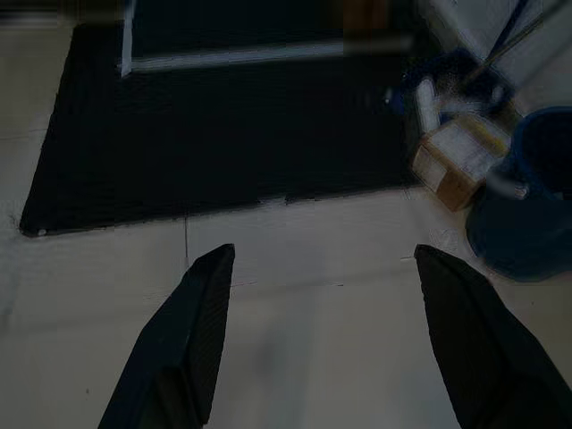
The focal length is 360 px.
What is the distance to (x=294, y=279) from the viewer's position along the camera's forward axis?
0.80 meters

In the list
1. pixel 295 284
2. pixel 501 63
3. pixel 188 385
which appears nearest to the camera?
pixel 188 385

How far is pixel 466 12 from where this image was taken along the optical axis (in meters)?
1.11

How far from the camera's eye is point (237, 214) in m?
0.89

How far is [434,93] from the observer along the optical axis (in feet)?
3.50

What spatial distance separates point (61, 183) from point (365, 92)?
88.9cm

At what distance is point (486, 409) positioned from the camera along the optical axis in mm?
74

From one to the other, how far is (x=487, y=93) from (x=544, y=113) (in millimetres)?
375

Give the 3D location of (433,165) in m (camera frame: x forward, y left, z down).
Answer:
(0.878, -0.354, -0.114)

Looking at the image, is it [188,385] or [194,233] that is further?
[194,233]

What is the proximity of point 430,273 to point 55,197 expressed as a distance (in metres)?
1.02

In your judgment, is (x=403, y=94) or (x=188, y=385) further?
(x=403, y=94)

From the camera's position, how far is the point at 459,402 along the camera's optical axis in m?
0.08

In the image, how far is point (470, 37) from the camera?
109.5 cm

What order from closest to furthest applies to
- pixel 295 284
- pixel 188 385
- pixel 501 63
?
pixel 188 385 → pixel 295 284 → pixel 501 63

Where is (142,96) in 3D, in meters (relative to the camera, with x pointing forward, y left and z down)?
(1.102, 0.438, -0.355)

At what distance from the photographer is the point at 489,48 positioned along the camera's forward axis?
1022 mm

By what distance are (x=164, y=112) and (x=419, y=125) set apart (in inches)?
28.50

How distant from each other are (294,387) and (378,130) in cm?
70.7

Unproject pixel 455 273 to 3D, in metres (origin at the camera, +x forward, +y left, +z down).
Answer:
(0.091, -0.042, 0.015)

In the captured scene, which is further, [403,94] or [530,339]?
[403,94]

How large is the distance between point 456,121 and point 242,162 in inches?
21.50

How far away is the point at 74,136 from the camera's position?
3.325 ft
